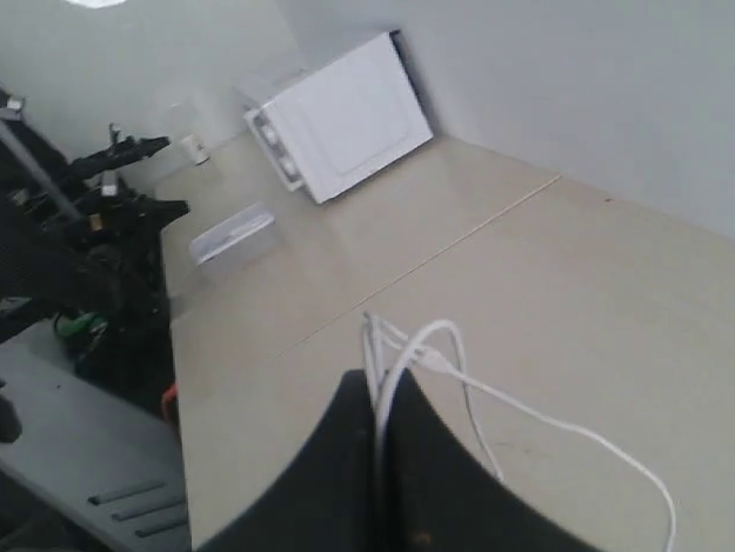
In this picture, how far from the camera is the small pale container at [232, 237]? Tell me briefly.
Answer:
Roughly 1.20 metres from the viewpoint.
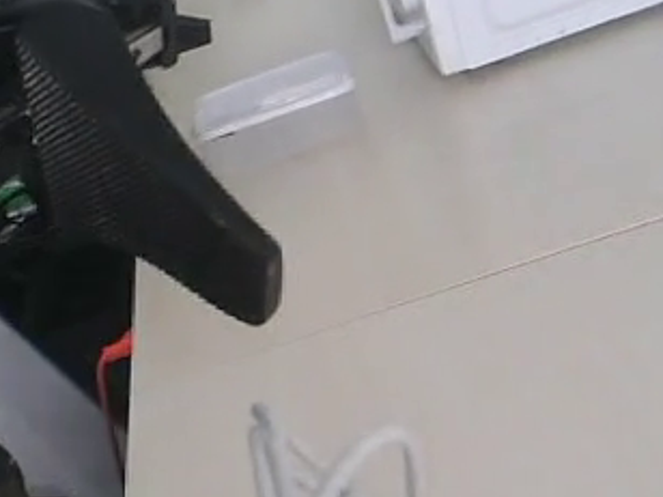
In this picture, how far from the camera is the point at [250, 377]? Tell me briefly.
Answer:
Roughly 0.87 metres from the viewpoint.
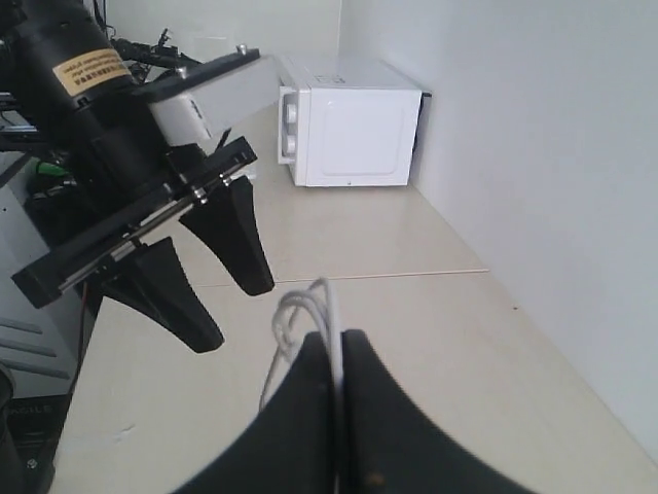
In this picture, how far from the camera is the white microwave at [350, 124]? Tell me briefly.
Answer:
Roughly 1.24 metres from the viewpoint.
